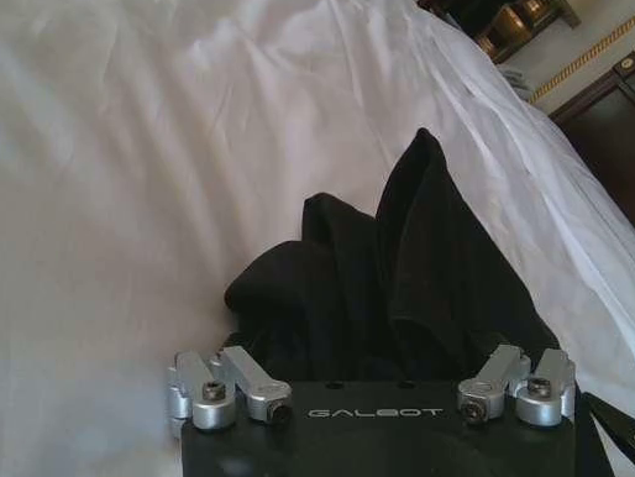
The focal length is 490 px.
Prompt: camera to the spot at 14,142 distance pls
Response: 17.2 centimetres.

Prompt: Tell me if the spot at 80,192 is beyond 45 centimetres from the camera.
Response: No.

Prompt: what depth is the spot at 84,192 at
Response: 18.2 centimetres.

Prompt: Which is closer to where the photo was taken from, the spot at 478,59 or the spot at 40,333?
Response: The spot at 40,333.

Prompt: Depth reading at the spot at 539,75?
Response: 244.9 centimetres.

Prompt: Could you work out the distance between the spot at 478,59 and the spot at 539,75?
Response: 131.4 centimetres.

